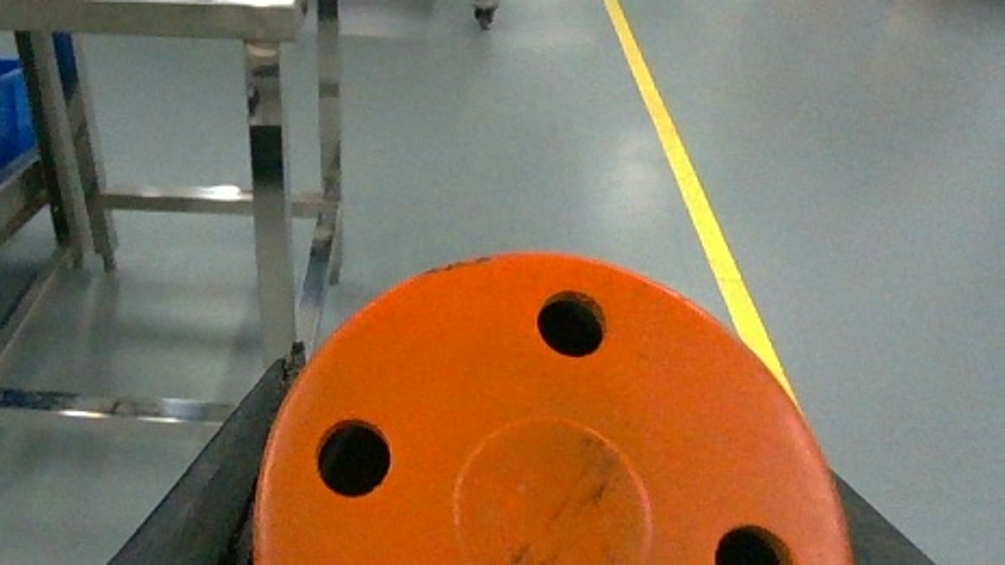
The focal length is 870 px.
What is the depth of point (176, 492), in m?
0.075
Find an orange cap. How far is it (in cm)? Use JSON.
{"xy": [553, 518], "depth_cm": 6.4}
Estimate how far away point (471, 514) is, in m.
0.065
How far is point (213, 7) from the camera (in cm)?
87.7
